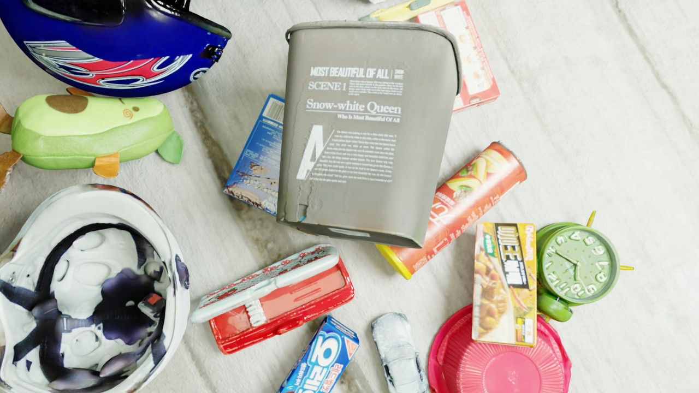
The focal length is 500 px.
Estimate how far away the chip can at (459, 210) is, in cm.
67.5
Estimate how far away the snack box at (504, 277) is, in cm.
63.4
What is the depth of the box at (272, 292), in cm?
65.2
